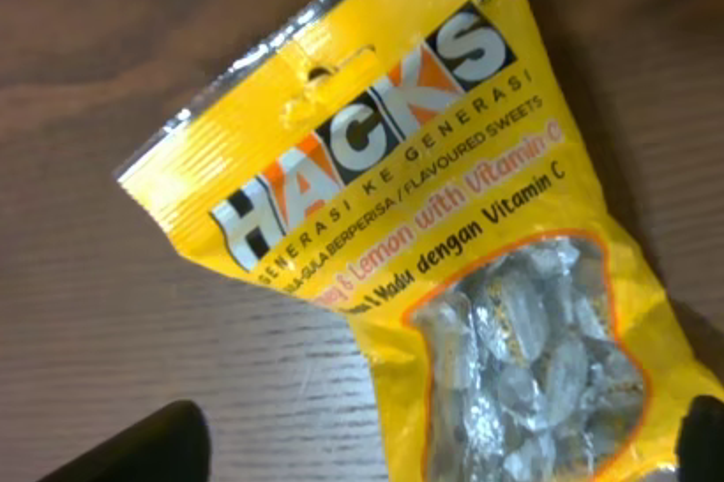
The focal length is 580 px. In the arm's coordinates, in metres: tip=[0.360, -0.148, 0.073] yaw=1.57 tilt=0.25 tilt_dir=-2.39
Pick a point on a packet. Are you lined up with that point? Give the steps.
Packet: at (368, 179)
Spot straight below the gripper: (477, 315)
Gap right in the image: about -0.029 m
Gap up in the image: about 0.035 m
Image right, in the arm's axes = (cos(yaw), sin(yaw)) = (cos(1.57), sin(1.57)) = (0.001, 1.000)
Image up, in the arm's axes = (-sin(yaw), cos(yaw)) = (-1.000, 0.001)
Move = gap right * image right + gap up * image up = -0.029 * (0.001, 1.000) + 0.035 * (-1.000, 0.001) = (-0.035, -0.029) m
New position = tip + move = (0.360, -0.148) + (-0.035, -0.029) = (0.325, -0.177) m
Length of the move = sqrt((-0.035)^2 + (-0.029)^2) = 0.045 m
Lined up (within 0.02 m)? 0.045 >= 0.02, so no
